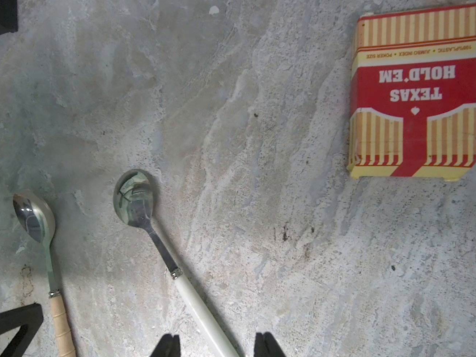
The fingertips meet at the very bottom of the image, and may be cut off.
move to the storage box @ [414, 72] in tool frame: 4.8 inches to the right / 3.6 inches up / 4.1 inches forward
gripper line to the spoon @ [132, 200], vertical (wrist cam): 0.1 inches up
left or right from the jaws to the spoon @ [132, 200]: left
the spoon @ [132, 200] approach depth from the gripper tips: 4.7 inches
